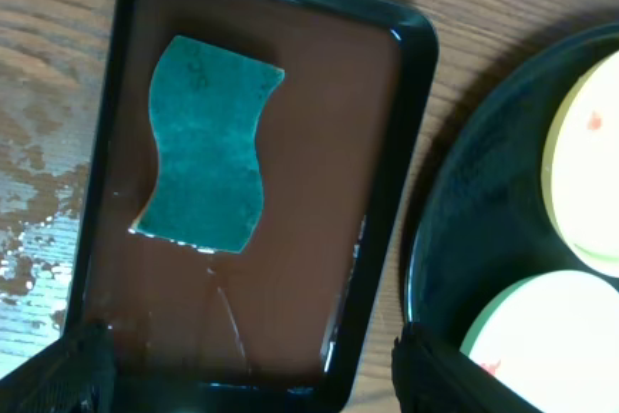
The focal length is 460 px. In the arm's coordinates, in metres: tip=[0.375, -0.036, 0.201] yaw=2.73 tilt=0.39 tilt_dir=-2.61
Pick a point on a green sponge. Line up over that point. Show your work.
Green sponge: at (214, 86)
Spot straight below the gripper: (179, 194)
Offset right in the image ≈ 0.019 m
Offset up in the image ≈ 0.063 m
Image right, in the arm's axes = (cos(yaw), sin(yaw)) = (cos(2.73), sin(2.73)) = (-0.916, 0.400)
Image up, in the arm's axes = (-sin(yaw), cos(yaw)) = (-0.400, -0.916)
Move = offset right * image right + offset up * image up = 0.019 * (-0.916, 0.400) + 0.063 * (-0.400, -0.916) = (-0.043, -0.050) m
Target = tip + move = (0.375, -0.036) + (-0.043, -0.050) = (0.332, -0.086) m
Length of the move = sqrt((-0.043)^2 + (-0.050)^2) = 0.066 m
Lined up already (within 0.02 m)? 0.066 >= 0.02, so no
